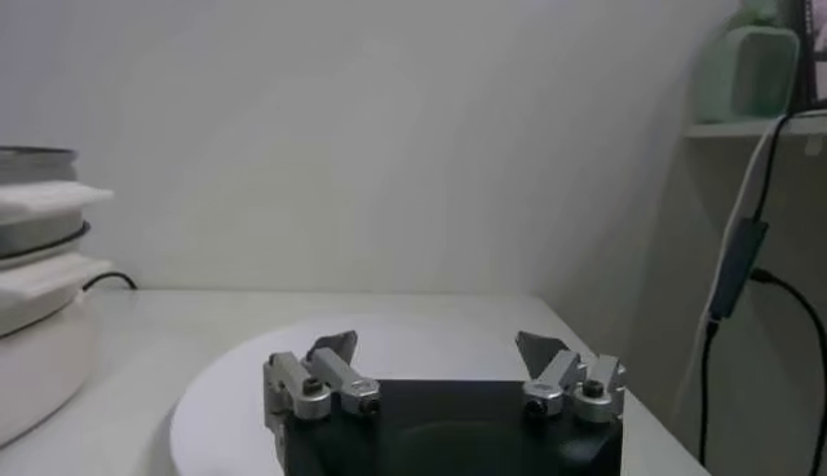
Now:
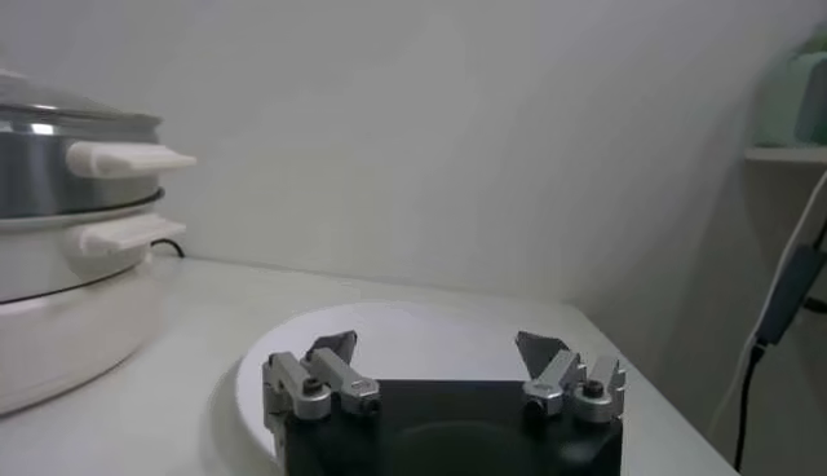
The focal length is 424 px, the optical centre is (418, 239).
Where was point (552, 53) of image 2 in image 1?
[489, 49]
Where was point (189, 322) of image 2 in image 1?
[134, 359]
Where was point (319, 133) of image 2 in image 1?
[262, 149]
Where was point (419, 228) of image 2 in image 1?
[374, 235]
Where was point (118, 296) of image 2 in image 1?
[40, 345]
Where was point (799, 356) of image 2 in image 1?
[757, 323]
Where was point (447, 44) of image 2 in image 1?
[383, 48]
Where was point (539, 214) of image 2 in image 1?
[493, 210]
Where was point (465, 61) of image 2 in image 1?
[403, 64]
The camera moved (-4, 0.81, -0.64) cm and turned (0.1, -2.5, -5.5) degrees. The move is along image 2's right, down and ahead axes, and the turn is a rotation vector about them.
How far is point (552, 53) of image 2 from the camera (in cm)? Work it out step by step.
Same point in image 1: (489, 49)
Lens distortion: small
Without the rotation = (489, 49) rotated by (-0.1, 2.5, 5.5) degrees = (526, 57)
Parallax in x = 526 - 552 = -26 px
Pixels from centre = 526 - 418 = 108 px
Depth = (focal length * move right - pixels from centre * move ahead) / parallax = (424 * (-4) - 108 * (-0.64)) / (-26) = (-1696 - (-69.12)) / (-26) = -1626.88 / (-26) = 62.6 cm
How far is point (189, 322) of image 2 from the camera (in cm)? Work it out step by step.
Same point in image 1: (134, 359)
Lens distortion: small
Without the rotation = (134, 359) rotated by (-0.1, 2.5, 5.5) degrees = (150, 330)
Parallax in x = 150 - 189 = -39 px
Pixels from centre = 150 - 418 = -268 px
Depth = (focal length * move right - pixels from centre * move ahead) / parallax = (424 * (-4) - (-268) * (-0.64)) / (-39) = (-1696 - 171.52) / (-39) = -1867.52 / (-39) = 47.9 cm
